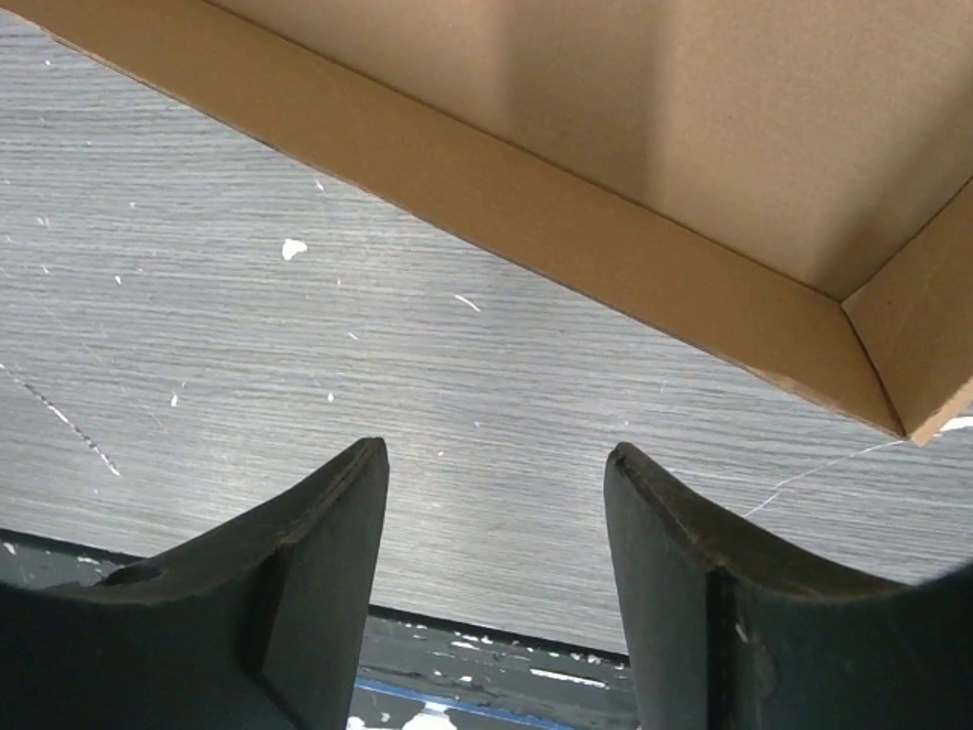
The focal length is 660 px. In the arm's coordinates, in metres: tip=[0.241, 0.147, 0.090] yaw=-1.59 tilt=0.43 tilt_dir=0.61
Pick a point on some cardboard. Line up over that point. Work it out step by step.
Cardboard: pixel (836, 183)
Where the gripper would land: (558, 305)
Offset right in the picture: about 0.074 m
Offset up in the picture: about 0.045 m
Picture right, in the arm's axes = (cos(yaw), sin(yaw)) = (cos(-1.59), sin(-1.59)) = (-0.019, -1.000)
Picture up, in the arm's axes = (-sin(yaw), cos(yaw)) = (1.000, -0.019)
Move = offset right * picture right + offset up * picture up = 0.074 * (-0.019, -1.000) + 0.045 * (1.000, -0.019) = (0.044, -0.075) m
New position = tip + move = (0.241, 0.147) + (0.044, -0.075) = (0.285, 0.072) m
Distance to move = sqrt(0.044^2 + (-0.075)^2) = 0.087 m
Lined up to begin with (within 0.02 m)? 0.087 >= 0.02, so no
